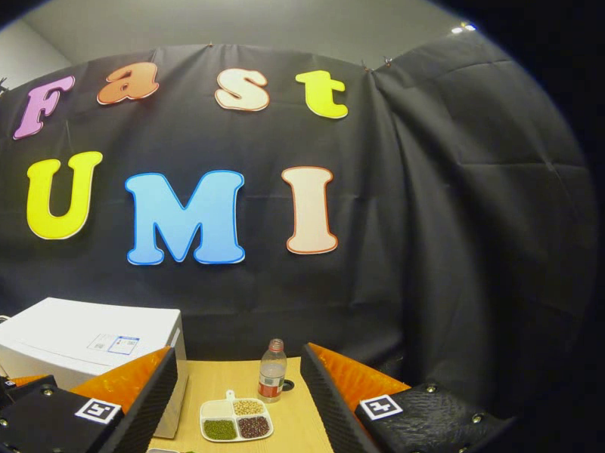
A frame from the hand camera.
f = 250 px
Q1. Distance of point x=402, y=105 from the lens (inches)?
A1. Roughly 31.0 in.

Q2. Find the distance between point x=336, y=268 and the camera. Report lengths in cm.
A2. Roughly 77.0 cm.

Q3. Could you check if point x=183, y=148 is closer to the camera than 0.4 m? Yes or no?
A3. no

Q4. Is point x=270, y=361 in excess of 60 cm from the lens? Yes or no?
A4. no

